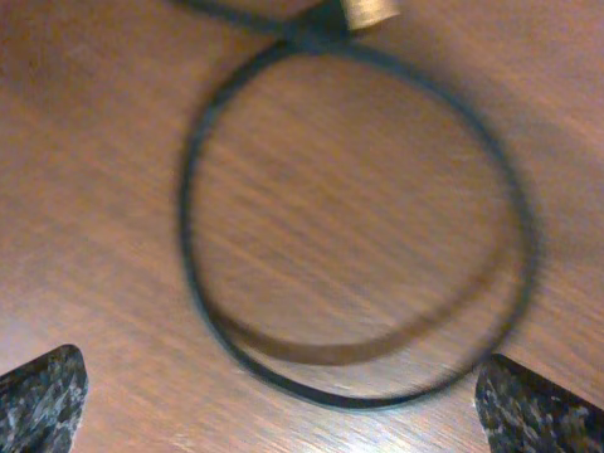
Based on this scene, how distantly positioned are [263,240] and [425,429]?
10.8 cm

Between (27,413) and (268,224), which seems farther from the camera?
(268,224)

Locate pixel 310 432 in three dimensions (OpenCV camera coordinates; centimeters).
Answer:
(0.3, 8.8, 17.4)

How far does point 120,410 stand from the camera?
168 millimetres

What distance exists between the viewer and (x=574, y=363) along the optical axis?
0.581 ft

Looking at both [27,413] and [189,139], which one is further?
[189,139]

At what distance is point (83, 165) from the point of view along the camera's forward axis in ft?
0.507

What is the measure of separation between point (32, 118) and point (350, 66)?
0.403 feet

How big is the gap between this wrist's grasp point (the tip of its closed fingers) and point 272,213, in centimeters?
7.7

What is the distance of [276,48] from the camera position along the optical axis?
6.05 inches

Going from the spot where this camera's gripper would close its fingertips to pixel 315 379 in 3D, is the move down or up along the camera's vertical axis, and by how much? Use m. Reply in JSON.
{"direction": "down", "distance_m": 0.030}

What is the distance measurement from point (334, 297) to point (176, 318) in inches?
2.54

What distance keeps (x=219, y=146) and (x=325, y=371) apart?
10.1cm

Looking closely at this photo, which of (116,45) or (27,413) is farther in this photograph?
(116,45)

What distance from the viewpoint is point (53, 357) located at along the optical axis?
0.265ft

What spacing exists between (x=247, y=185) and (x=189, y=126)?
0.031 metres

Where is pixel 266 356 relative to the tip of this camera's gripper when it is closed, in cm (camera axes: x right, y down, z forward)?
(-1.1, 2.0, 7.3)

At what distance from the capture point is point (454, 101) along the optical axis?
6.30 inches

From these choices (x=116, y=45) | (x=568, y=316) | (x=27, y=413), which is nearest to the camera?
(x=27, y=413)

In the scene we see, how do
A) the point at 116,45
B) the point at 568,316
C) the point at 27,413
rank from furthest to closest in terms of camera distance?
the point at 568,316
the point at 116,45
the point at 27,413

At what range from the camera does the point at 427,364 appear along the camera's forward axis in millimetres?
173

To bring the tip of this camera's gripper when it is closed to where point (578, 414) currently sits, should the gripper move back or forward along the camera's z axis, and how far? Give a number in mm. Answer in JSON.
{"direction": "back", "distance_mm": 26}

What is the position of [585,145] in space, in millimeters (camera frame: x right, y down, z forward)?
(113, -32, 165)

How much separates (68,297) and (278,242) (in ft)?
0.286

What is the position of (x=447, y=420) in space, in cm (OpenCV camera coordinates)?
(6.3, 8.4, 17.7)

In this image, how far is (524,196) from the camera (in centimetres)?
16.6

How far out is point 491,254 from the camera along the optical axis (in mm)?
169
